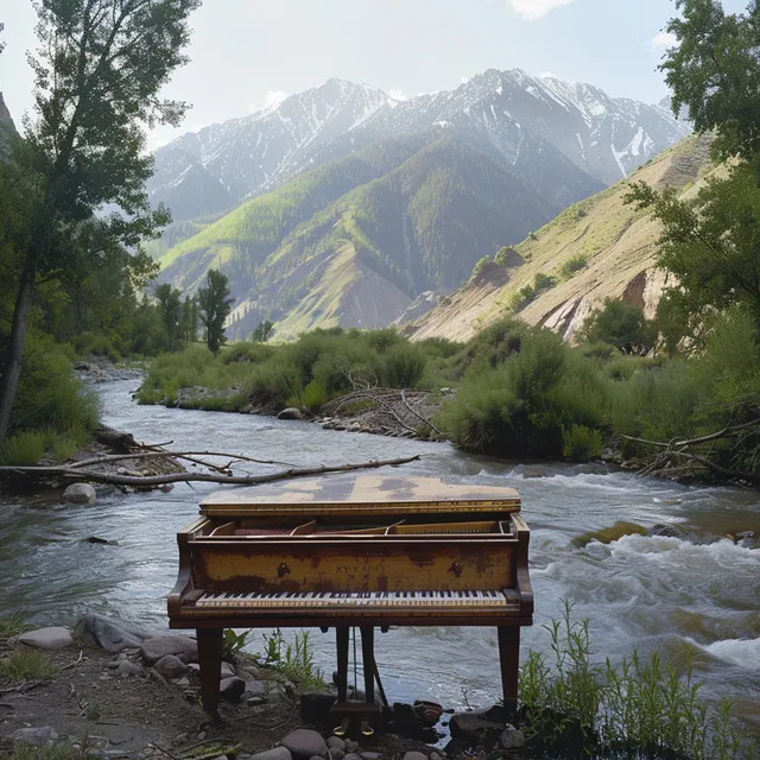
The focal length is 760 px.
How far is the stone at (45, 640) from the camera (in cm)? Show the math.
Edge pixels: (16, 638), (73, 638)
True size ~ 39.1 cm
Apparent size = 73 - 16 = 57 px
Depth = focal length * true size / apparent size = 760 * 39.1 / 57 = 521.3 cm
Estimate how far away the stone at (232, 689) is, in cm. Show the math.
Edge pixels: (232, 676), (232, 702)
True size ~ 15.6 cm
Apparent size = 702 - 676 = 26 px
Depth = focal length * true size / apparent size = 760 * 15.6 / 26 = 456.0 cm
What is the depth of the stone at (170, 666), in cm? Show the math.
Edge pixels: (161, 657), (180, 677)
True size ~ 17.5 cm
Apparent size = sqrt((180 - 161)**2 + (677 - 657)**2) = 28 px
Depth = focal length * true size / apparent size = 760 * 17.5 / 28 = 475.0 cm
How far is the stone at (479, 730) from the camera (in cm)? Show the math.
Edge pixels: (448, 727), (504, 727)
True size ~ 30.2 cm
Apparent size = 504 - 448 = 56 px
Depth = focal length * true size / apparent size = 760 * 30.2 / 56 = 409.9 cm
